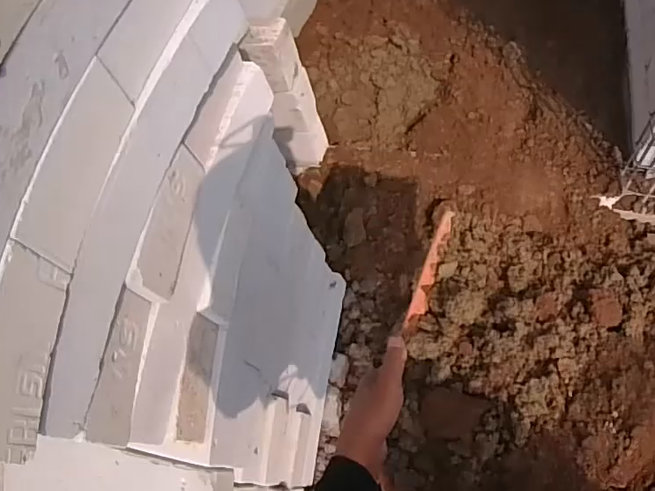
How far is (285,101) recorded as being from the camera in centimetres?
137.2

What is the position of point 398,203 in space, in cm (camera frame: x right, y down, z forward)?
(20.5, -12.2, 157.1)

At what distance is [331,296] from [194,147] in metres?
0.758

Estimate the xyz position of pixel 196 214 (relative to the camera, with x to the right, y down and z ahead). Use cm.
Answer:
(-19.0, -4.5, 75.9)

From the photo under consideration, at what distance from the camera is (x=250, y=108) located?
0.817m

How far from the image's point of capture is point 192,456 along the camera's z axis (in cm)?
76.9

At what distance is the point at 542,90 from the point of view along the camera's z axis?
1.629m

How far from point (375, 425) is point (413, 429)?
0.047 meters

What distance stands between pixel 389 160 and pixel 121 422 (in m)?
1.192

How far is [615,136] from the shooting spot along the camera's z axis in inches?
59.85

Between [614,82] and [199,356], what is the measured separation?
1.568 m

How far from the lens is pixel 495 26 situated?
1.752 metres

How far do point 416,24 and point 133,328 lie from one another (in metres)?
1.669

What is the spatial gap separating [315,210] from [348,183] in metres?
0.143

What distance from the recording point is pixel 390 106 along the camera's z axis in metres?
1.774

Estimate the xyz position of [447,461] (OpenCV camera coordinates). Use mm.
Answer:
(117, 228, 528)

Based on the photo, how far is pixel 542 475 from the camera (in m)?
0.456

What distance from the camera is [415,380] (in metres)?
0.565
